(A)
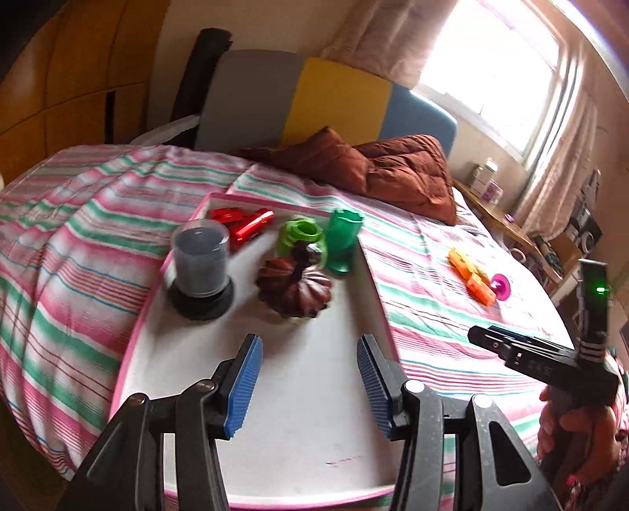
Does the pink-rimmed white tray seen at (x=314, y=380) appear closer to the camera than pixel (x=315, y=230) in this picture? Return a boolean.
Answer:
true
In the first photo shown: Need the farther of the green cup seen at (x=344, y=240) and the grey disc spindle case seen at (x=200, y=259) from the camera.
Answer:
the green cup
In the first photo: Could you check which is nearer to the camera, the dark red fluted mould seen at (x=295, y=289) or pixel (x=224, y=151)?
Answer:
the dark red fluted mould seen at (x=295, y=289)
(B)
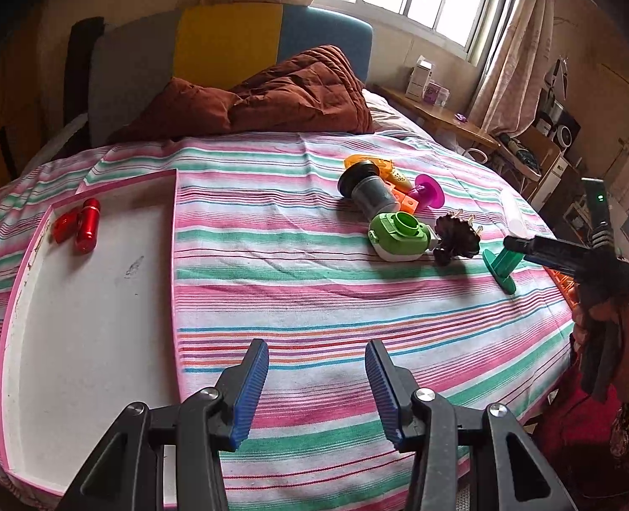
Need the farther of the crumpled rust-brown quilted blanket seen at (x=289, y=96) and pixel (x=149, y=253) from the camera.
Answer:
the crumpled rust-brown quilted blanket seen at (x=289, y=96)
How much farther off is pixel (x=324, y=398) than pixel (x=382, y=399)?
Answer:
6.9 centimeters
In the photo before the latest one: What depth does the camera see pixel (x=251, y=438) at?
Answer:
12.6 centimeters
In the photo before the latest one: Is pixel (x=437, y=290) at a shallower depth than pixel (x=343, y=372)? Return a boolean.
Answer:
false
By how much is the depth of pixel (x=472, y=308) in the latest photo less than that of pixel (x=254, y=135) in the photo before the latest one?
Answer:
62.2 centimeters
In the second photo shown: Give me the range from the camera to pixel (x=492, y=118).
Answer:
117.8 centimeters
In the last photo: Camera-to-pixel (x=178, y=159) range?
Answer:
31.0 centimeters
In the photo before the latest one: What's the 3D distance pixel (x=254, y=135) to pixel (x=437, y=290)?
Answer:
90.4 centimeters
